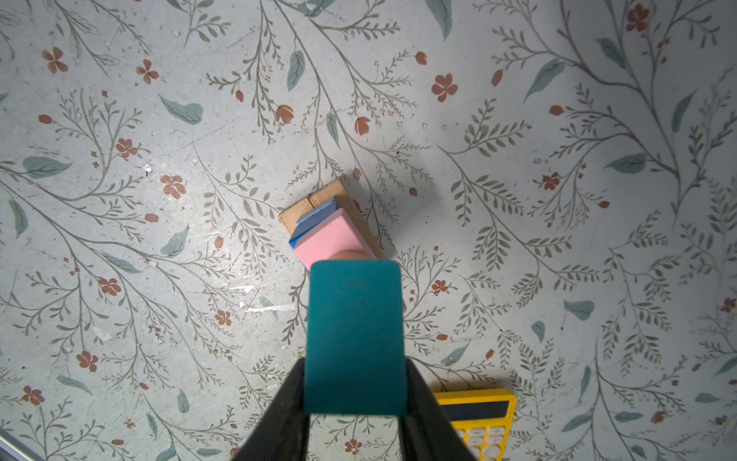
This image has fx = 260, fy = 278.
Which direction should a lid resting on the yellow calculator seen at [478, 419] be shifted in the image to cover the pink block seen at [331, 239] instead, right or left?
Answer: left
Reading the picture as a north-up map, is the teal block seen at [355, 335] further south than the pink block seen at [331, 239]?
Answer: yes
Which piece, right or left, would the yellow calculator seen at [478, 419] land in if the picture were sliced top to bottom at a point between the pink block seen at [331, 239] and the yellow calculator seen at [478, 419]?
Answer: right
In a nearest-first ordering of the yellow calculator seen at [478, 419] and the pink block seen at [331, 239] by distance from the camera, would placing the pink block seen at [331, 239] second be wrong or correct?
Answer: wrong
